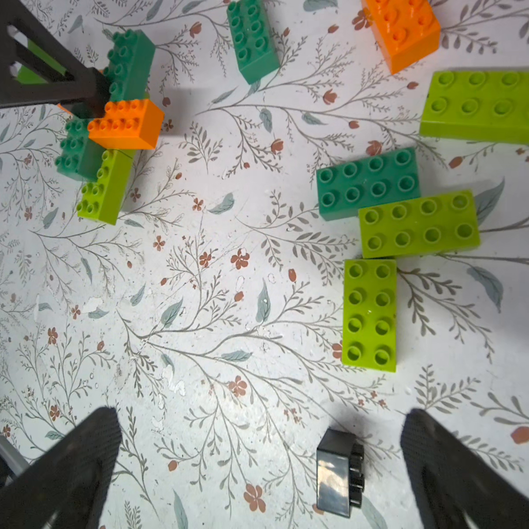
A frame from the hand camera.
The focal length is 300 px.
Is the orange brick at (128, 127) farther from the right or left edge of the photo? Answer: right
To drag the lime green brick at (368, 351) away from the centre of the photo, which way should it be pulled, right or left? Answer: right
Sliding a ruler held flat across the picture from its bottom edge upward, which of the orange brick at (128, 127) or the lime green brick at (368, 351) does the ruler reach first? Answer: the lime green brick
Measuring in pixels up from the bottom edge of the photo, is the orange brick at (128, 127) at a greater height than the lime green brick at (368, 351)? Answer: yes
Supposing the image were spun a quarter turn twice, would the orange brick at (128, 127) lie to the right or left of the lime green brick at (368, 351)? Answer: right
